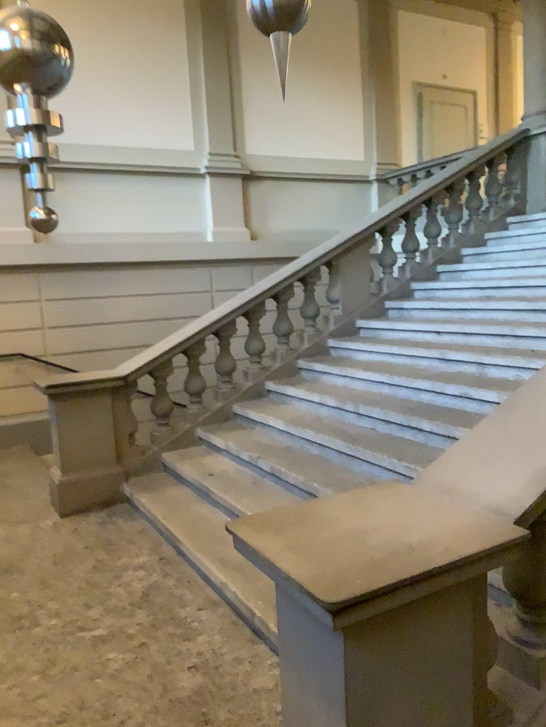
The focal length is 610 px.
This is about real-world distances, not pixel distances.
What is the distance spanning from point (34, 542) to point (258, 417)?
5.86 ft

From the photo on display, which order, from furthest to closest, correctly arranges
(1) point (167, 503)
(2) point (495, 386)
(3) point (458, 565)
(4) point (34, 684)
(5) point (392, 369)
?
(5) point (392, 369) > (1) point (167, 503) > (2) point (495, 386) > (4) point (34, 684) > (3) point (458, 565)

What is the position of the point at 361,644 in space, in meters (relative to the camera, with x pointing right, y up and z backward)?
(0.20, -0.65, -1.36)

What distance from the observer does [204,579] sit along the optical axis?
320 cm

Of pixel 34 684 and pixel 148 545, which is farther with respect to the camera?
pixel 148 545

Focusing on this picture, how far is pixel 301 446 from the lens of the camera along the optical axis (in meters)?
4.06

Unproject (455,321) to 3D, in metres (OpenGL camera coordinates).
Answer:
(1.43, 0.27, -4.73)

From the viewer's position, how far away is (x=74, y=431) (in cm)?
440

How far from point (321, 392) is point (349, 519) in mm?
3005

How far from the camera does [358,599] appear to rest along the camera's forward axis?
1240 millimetres

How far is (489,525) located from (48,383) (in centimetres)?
363

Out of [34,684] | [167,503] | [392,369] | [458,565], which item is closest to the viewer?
[458,565]

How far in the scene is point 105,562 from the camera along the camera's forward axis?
3.55 metres

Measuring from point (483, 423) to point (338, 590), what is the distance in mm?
919

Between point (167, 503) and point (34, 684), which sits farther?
point (167, 503)

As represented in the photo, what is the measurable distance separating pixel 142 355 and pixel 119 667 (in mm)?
2537

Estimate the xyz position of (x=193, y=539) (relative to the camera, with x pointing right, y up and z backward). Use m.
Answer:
(-0.45, -1.06, -3.49)

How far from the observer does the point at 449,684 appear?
1.52 meters

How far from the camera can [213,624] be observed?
2.84 m

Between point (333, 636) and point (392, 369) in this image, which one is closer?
point (333, 636)

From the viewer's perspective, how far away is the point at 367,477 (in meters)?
3.48

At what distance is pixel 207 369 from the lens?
497 cm

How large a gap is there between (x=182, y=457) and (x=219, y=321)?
112cm
